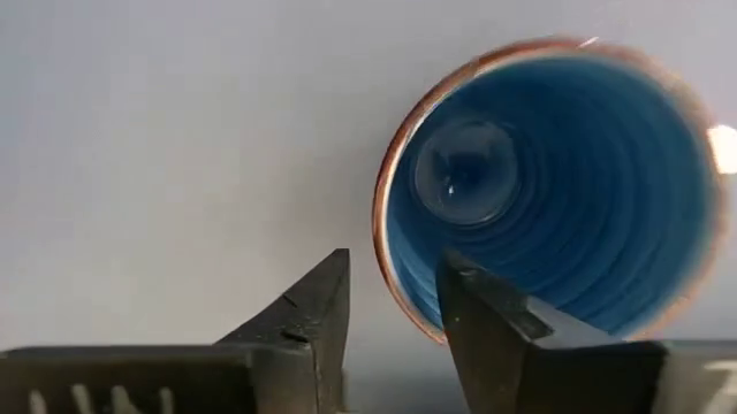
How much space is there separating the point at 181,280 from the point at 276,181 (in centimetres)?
8.4

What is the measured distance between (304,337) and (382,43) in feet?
0.536

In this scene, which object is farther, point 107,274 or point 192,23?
point 107,274

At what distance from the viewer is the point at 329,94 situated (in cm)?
19.2

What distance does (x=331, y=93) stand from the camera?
0.192 m

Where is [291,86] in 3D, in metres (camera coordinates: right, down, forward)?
(-0.040, -0.062, 0.192)

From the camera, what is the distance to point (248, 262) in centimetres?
21.4

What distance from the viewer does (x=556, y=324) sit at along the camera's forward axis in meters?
0.062

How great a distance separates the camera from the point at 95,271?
0.220 meters

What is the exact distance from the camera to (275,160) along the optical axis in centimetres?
20.1

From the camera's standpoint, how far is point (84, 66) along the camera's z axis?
19.5cm

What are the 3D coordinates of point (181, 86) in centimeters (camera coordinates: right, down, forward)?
(-9.8, -6.3, 19.5)

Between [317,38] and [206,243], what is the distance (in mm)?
128

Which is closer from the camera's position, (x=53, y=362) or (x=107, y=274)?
(x=53, y=362)

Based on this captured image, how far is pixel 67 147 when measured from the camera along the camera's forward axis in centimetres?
20.5

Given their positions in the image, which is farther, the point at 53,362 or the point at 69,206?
the point at 69,206

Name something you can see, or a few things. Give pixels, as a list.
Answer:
- mug (553, 197)

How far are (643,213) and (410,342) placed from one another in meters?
0.148
